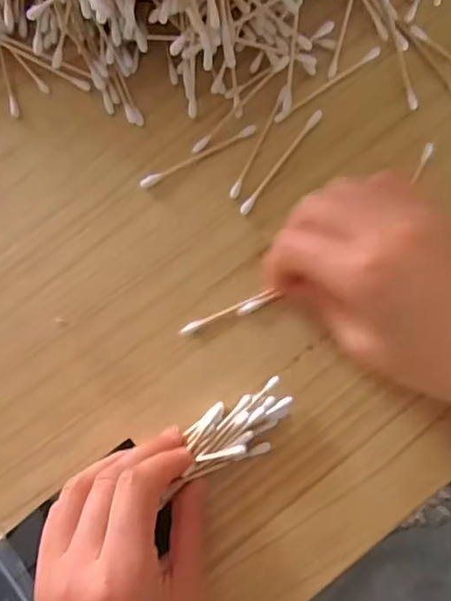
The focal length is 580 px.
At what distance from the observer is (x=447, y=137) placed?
1.074 feet

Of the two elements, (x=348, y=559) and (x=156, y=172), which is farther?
(x=156, y=172)

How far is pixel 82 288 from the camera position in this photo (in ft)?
1.071

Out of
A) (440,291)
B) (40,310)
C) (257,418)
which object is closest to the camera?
(440,291)

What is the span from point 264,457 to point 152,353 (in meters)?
0.083

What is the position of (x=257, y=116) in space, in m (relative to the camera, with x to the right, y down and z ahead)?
(0.018, -0.104, 0.335)

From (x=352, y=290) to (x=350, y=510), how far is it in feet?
0.416

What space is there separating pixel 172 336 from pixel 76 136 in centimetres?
13.1

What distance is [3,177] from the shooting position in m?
0.341

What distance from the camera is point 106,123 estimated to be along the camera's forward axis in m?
0.343

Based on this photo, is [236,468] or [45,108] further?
[45,108]

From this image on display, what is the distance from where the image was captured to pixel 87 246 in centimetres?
33.2

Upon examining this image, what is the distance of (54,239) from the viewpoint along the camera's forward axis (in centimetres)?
33.3

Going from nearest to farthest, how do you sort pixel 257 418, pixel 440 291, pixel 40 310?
pixel 440 291 < pixel 257 418 < pixel 40 310

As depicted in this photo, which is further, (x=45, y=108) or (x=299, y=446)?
(x=45, y=108)

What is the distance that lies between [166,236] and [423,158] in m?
0.148

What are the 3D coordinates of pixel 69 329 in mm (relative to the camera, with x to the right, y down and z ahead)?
(-87, 16, 323)

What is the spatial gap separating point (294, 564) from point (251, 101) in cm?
25.5

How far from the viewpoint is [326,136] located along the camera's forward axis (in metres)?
0.333

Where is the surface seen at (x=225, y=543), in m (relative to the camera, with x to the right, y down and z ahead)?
(0.000, 0.128, 0.298)

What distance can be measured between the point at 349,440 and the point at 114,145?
212mm

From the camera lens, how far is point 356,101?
33.5 cm

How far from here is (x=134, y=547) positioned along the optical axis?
0.232m
